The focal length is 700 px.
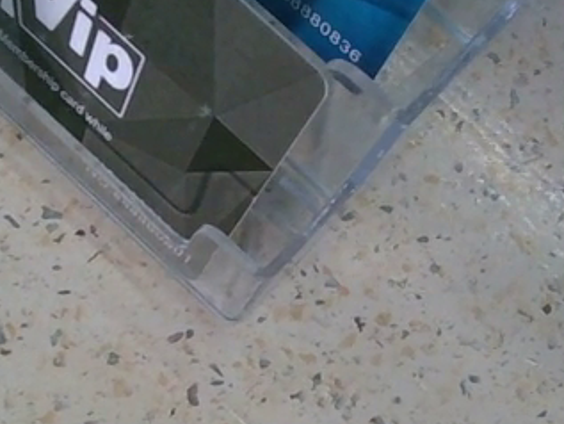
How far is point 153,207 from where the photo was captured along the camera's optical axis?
134mm

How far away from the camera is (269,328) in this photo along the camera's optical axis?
0.138 m

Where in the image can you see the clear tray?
(242, 289)

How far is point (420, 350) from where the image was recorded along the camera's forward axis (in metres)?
0.140

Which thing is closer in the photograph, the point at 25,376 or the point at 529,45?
the point at 25,376

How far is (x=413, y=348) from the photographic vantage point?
140mm

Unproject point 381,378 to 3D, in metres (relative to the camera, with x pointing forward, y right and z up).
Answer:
(0.138, 0.020, -0.034)

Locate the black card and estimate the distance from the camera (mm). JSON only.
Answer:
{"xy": [118, 48], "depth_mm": 117}

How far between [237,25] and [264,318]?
0.195 ft

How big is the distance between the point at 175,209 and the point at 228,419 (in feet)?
0.137

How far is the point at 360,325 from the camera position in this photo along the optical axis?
14.0 centimetres

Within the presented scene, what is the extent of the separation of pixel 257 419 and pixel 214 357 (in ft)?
0.048

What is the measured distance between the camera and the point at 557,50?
0.162m

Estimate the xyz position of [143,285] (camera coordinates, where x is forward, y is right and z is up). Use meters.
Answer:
(0.137, -0.027, -0.015)

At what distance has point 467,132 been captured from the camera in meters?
0.154

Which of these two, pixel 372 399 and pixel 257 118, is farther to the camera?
pixel 372 399

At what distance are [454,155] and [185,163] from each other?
6.2 centimetres

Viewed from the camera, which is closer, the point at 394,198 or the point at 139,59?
the point at 139,59

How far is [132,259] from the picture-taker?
0.454 feet
